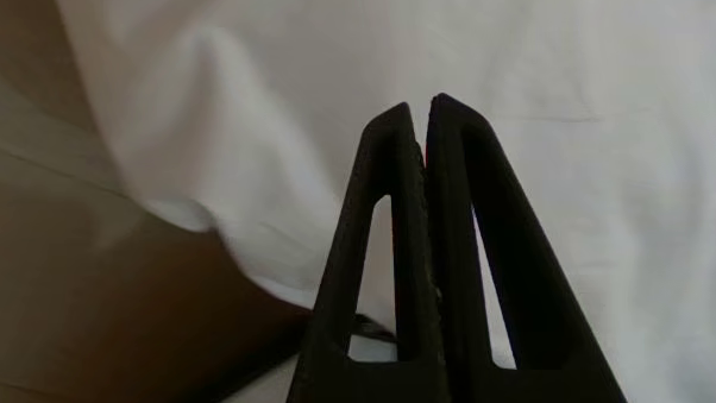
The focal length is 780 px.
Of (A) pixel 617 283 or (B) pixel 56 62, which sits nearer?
(A) pixel 617 283

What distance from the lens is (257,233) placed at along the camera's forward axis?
0.29 m

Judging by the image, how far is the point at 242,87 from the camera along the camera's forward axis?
266 mm

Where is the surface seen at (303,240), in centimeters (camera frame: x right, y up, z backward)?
(-2.0, -1.4, -29.2)

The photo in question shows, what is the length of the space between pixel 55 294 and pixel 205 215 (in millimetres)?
495

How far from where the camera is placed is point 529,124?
30.5 centimetres

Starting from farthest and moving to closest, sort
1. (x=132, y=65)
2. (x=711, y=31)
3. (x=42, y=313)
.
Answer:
(x=42, y=313) > (x=711, y=31) > (x=132, y=65)

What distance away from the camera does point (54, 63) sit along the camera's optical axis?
71.4 centimetres

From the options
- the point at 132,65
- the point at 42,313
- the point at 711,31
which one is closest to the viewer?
the point at 132,65

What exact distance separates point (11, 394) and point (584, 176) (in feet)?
1.90

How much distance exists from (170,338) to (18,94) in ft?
0.91

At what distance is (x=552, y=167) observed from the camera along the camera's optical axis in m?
0.32

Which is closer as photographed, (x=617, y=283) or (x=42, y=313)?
(x=617, y=283)

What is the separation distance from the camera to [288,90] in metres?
0.27

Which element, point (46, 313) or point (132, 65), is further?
point (46, 313)

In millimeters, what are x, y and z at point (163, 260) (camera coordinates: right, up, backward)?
(-191, -58, -762)

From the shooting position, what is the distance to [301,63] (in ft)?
0.87

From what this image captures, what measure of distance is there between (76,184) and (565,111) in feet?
1.77

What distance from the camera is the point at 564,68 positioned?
0.998ft

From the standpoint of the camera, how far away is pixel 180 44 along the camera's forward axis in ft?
0.85

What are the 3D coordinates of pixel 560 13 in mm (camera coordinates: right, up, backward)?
(78, 73, -296)

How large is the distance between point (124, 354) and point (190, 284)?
0.301 feet

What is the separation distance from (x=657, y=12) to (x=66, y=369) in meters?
0.61
